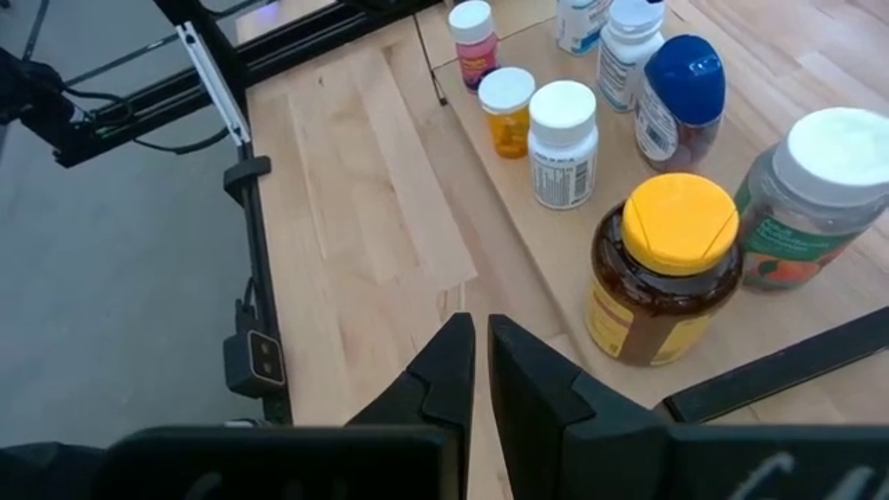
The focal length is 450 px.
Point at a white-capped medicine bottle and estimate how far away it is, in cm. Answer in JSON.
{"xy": [563, 134], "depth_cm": 29.4}
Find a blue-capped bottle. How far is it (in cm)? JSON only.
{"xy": [681, 106], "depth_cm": 30.0}
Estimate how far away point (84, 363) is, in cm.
156.0
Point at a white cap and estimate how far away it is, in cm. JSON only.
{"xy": [563, 102], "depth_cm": 30.0}
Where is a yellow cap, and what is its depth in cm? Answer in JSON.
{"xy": [681, 213], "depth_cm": 20.0}
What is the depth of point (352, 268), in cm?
44.4
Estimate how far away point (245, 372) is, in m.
0.357
